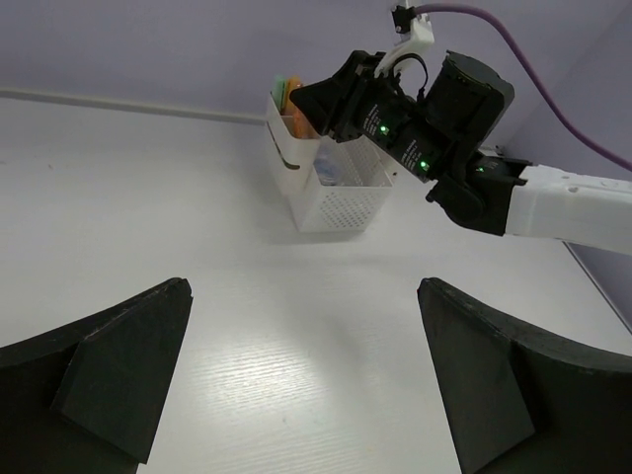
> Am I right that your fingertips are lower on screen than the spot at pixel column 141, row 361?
No.
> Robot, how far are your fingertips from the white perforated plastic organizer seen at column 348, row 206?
About 0.417 m.
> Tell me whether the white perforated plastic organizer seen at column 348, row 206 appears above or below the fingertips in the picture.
Above.
